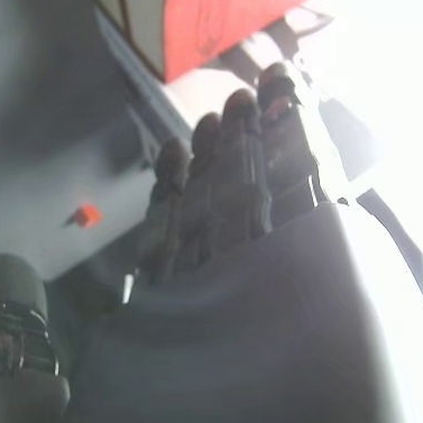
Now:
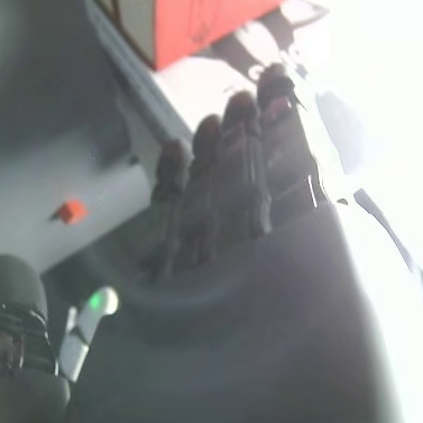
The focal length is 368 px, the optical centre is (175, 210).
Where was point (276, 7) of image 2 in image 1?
[280, 17]
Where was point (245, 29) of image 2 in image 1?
[251, 41]
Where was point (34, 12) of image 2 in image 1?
[48, 30]
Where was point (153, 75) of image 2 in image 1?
[163, 87]
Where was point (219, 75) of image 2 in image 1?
[226, 85]
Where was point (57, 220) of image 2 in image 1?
[73, 224]
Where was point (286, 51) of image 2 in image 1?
[291, 59]
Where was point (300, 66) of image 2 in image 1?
[304, 74]
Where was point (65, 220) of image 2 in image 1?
[81, 224]
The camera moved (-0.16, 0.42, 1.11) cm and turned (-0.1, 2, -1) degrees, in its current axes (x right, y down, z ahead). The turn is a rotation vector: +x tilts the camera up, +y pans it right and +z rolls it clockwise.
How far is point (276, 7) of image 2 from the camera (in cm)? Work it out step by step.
Same point in image 1: (280, 17)
Lens distortion: small
Corrected for the turn = (280, 17) rotated by (0.1, -2, 1) degrees = (270, 20)
Shift in y = 20 - 7 = 13 px
Pixels from centre = 20 - 210 = -190 px
Depth = (focal length * move down - pixels from centre * move ahead) / shift = (368 * 0.42 - (-190) * 1.11) / 13 = (154.56 - (-210.9)) / 13 = 365.46 / 13 = 28.1 cm
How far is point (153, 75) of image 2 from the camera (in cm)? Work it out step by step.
Same point in image 1: (163, 87)
Lens distortion: small
Corrected for the turn = (163, 87) rotated by (0.1, -2, 1) degrees = (152, 86)
Shift in y = 86 - 75 = 11 px
Pixels from centre = 86 - 210 = -124 px
Depth = (focal length * move down - pixels from centre * move ahead) / shift = (368 * 0.42 - (-124) * 1.11) / 11 = (154.56 - (-137.64)) / 11 = 292.2 / 11 = 26.6 cm
